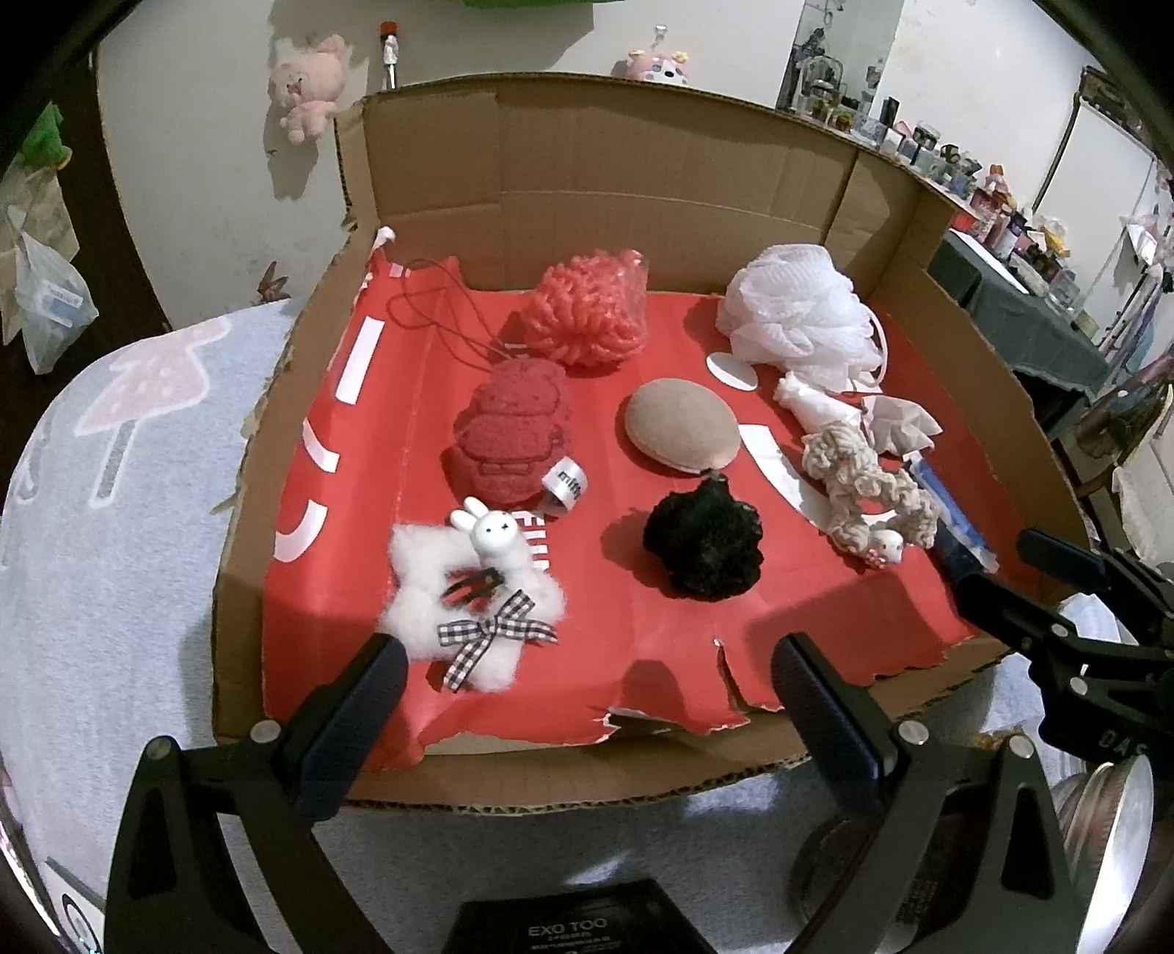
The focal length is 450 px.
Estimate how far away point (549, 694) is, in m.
0.137
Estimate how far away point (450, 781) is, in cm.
10.1
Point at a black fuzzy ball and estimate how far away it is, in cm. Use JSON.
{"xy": [703, 534], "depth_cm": 14.1}
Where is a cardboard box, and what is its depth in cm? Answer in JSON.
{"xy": [478, 170], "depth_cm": 18.2}
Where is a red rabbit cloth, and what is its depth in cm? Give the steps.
Pixel: (515, 422)
Endpoints: (455, 433), (569, 433)
Size in the image = 569 - 455 = 114 px
True size: about 4.4 cm
Distance = focal length * true size / size in the image = 450 * 4.4 / 114 = 17.4 cm
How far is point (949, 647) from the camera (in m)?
0.153
